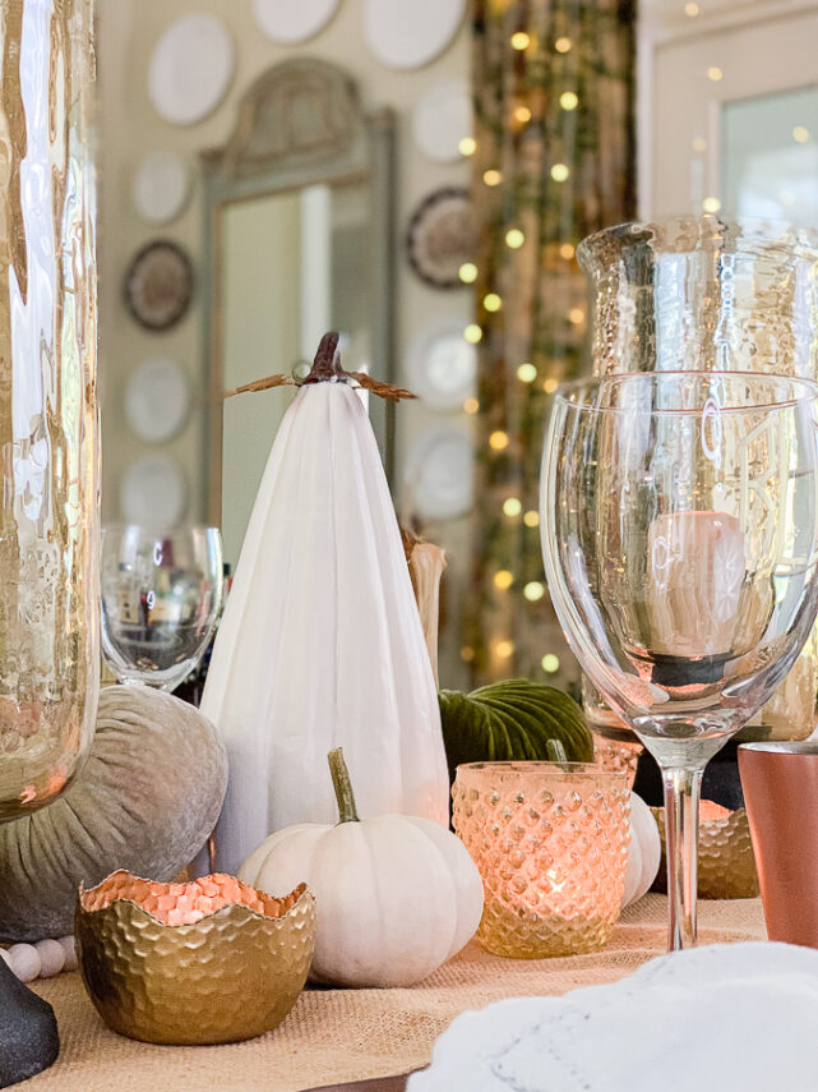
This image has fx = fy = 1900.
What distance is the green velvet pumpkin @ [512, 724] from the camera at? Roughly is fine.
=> 991 mm
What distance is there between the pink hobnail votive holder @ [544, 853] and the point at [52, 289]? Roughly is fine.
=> 344 mm
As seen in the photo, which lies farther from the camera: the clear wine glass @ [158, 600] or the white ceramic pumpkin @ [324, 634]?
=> the clear wine glass
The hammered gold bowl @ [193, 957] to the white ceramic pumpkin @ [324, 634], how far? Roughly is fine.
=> 217 mm
